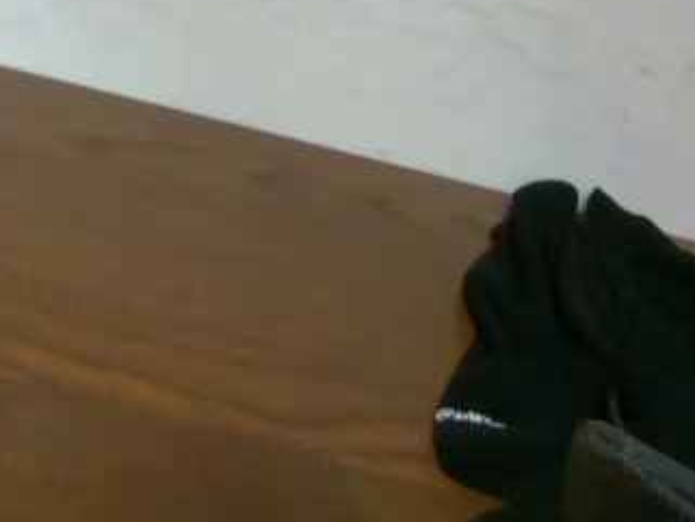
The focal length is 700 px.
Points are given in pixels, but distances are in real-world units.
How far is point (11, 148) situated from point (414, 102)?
33.2cm

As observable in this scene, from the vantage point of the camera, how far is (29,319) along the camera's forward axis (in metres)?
0.339

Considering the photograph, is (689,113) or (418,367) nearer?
(418,367)

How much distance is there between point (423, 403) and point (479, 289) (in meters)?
0.125

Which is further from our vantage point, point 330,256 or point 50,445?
point 330,256

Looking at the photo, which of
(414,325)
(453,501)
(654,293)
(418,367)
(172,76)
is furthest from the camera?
(172,76)

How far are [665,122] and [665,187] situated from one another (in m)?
0.062

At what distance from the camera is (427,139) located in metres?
0.629

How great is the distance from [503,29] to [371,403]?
34.9 centimetres

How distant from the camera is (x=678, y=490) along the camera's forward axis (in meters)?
0.083

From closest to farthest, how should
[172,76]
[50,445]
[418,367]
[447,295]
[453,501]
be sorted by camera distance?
[50,445], [453,501], [418,367], [447,295], [172,76]

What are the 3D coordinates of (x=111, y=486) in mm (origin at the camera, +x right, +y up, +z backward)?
(-97, -93, -281)

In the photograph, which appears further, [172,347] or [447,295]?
[447,295]

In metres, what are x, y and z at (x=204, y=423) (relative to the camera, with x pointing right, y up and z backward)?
(-0.067, -0.075, -0.325)

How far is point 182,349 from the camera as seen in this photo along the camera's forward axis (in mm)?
359

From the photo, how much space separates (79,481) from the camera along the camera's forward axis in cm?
27.6

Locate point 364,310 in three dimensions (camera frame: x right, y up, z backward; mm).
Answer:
(8, -30, -442)

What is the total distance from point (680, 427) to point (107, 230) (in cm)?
33.8

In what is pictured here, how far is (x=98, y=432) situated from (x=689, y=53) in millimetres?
534

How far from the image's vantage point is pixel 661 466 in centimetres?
8.8

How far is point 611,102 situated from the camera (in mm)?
617

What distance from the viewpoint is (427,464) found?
0.352 meters

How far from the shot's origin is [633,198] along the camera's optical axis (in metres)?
0.668
